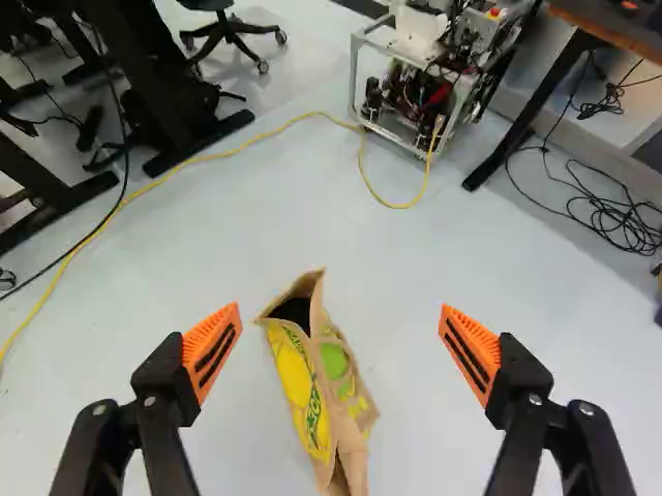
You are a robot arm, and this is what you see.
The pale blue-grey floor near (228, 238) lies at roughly 97.6 centimetres from the camera.
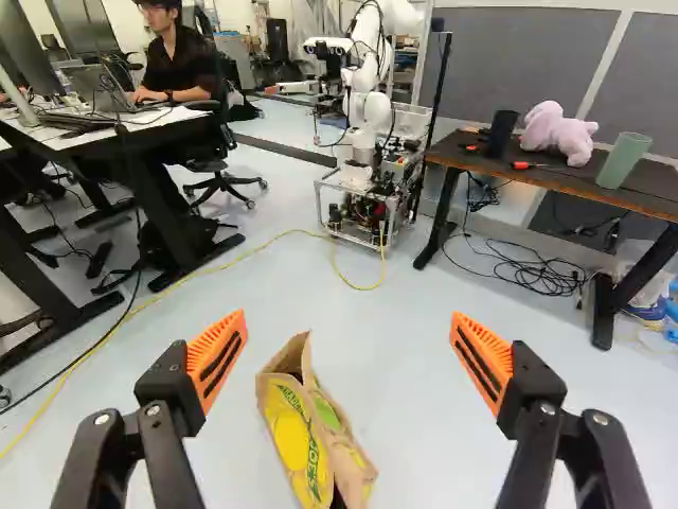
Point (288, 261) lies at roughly 150.0 centimetres from the camera.
